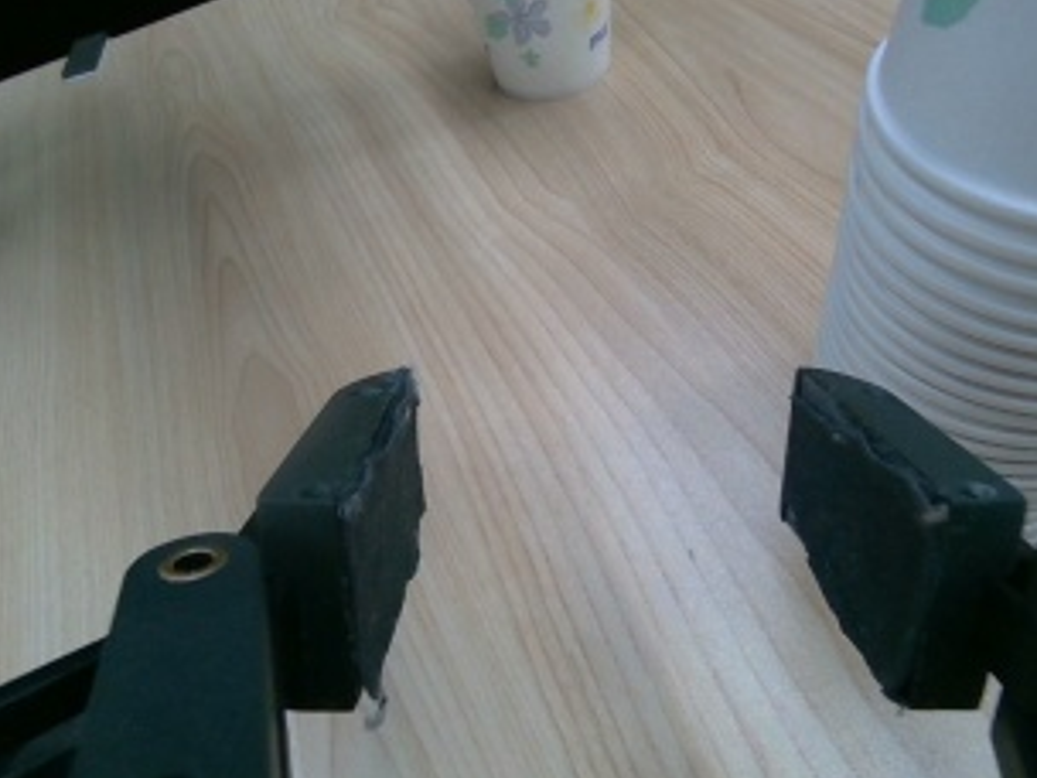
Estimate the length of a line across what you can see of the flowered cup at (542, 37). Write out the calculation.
Physical span: about 5.2 cm
Opposite edges: (486, 37), (608, 37)
Apparent span = 608 - 486 = 122 px
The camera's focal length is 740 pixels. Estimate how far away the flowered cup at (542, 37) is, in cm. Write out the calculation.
Distance from the camera = focal length * physical span / apparent span = 740 * 5.2 / 122 = 31.5 cm
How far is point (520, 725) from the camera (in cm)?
17.3
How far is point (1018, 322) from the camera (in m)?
0.12
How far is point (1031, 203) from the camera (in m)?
0.11
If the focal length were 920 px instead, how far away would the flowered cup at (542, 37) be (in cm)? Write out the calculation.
Distance from the camera = focal length * physical span / apparent span = 920 * 5.2 / 122 = 39.2 cm
